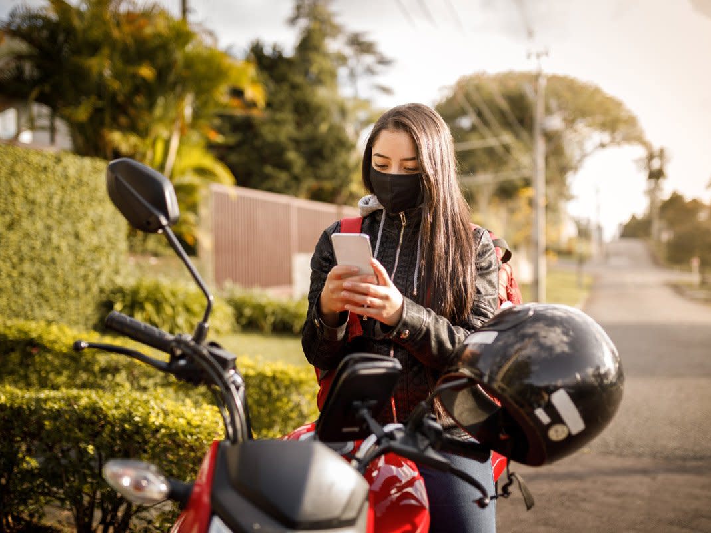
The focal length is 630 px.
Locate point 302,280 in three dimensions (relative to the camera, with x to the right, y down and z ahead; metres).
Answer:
(-1.52, 0.41, 18.03)

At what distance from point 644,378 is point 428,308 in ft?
29.9

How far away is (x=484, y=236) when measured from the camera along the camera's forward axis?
2.25 metres

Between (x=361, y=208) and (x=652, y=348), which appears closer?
(x=361, y=208)

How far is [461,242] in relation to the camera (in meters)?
2.13

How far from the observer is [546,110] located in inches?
1664

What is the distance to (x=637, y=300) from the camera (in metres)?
26.0

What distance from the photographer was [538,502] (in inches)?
197

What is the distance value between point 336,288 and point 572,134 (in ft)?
154

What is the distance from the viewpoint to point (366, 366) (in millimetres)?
1407

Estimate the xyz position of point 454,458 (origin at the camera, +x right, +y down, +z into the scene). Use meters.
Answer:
(0.31, 0.60, 1.96)

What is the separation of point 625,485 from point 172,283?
7954 millimetres

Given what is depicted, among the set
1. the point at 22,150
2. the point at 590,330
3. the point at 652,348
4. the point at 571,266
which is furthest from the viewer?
the point at 571,266

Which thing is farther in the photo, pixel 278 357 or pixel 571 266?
pixel 571 266

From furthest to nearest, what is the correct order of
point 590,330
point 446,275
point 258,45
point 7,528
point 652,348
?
point 258,45, point 652,348, point 7,528, point 446,275, point 590,330

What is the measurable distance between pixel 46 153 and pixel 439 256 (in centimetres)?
833

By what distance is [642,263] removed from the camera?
68.4 meters

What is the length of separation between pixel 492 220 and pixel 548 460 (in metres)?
36.6

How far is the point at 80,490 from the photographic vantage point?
130 inches

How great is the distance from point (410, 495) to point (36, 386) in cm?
466

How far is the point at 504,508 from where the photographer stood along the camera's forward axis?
490 centimetres

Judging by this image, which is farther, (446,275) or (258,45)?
(258,45)

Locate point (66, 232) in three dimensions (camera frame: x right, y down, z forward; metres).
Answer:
(-4.19, -0.50, 9.08)
